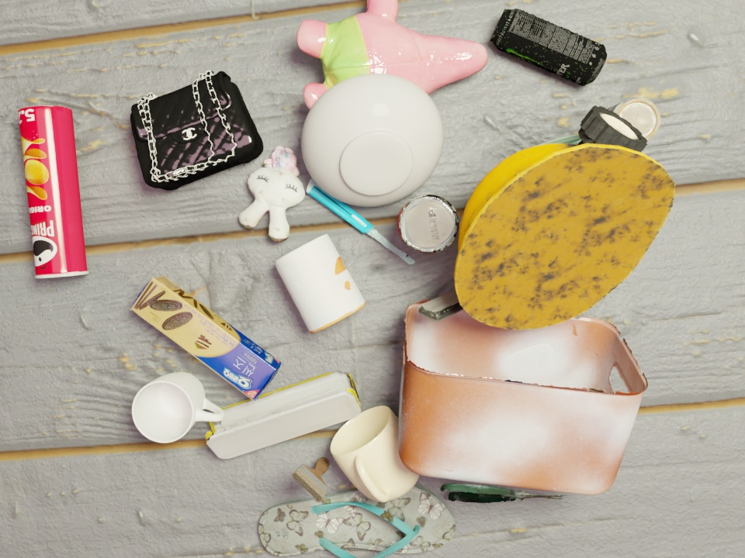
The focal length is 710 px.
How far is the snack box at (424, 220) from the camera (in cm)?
88.1
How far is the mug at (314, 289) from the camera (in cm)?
91.9
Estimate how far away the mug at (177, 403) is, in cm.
94.5
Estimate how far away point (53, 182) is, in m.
0.91
